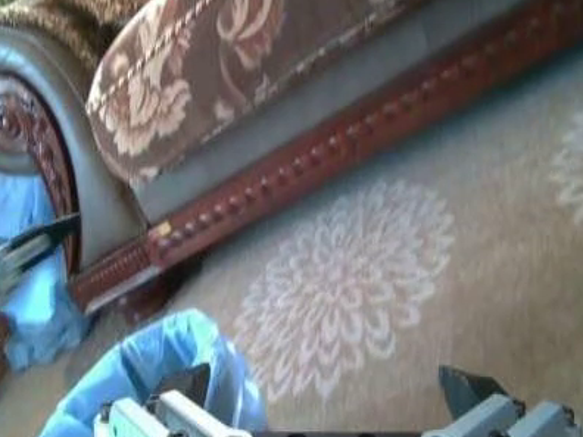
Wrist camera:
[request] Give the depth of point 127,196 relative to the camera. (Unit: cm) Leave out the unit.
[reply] 108.2
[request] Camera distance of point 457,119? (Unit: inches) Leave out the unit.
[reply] 41.1
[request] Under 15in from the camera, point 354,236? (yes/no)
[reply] No
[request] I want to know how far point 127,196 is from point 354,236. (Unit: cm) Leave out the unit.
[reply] 51.4
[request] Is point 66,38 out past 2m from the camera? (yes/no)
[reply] No
